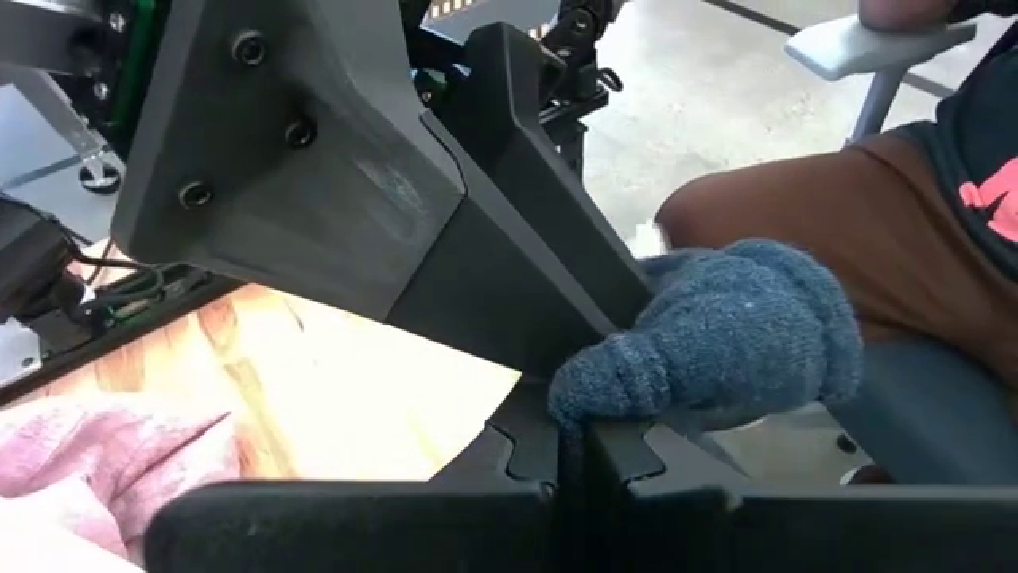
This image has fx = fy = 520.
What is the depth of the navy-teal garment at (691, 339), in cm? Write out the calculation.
Real size ≈ 4.9 cm
Opposite edges: (568, 358), (853, 316)
Apparent size = √((853 − 568)² + (358 − 316)²) = 288 px
Depth = focal length × real size / apparent size = 520 × 4.9 / 288 = 8.8 cm
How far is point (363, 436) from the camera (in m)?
0.424
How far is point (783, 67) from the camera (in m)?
1.989
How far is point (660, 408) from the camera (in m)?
0.081
